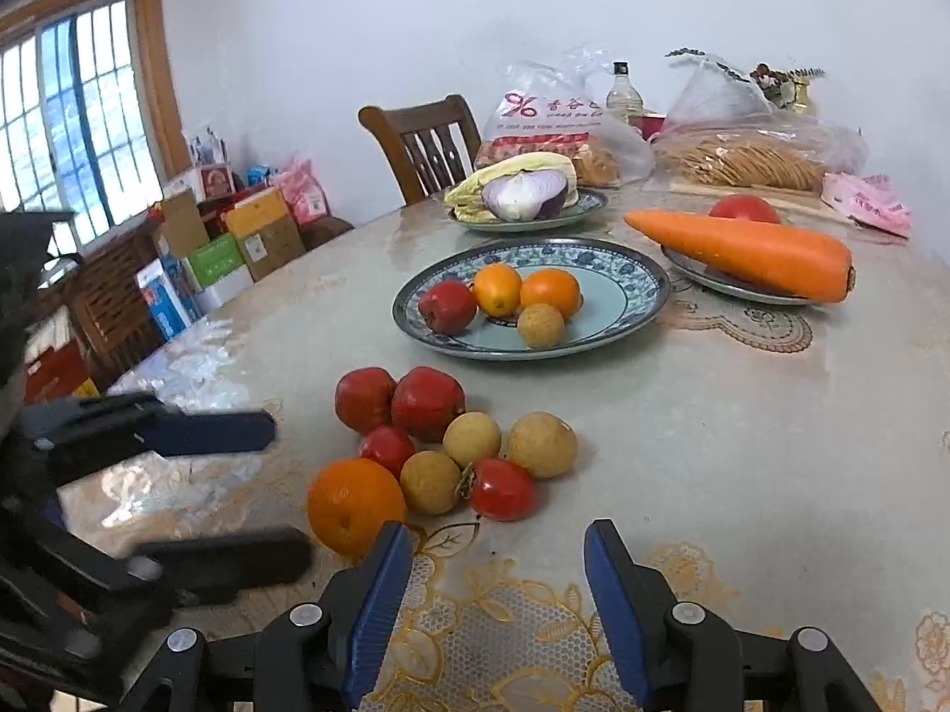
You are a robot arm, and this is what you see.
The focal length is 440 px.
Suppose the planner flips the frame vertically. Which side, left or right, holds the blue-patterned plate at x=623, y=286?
Right
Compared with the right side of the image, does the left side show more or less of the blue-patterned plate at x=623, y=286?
Less
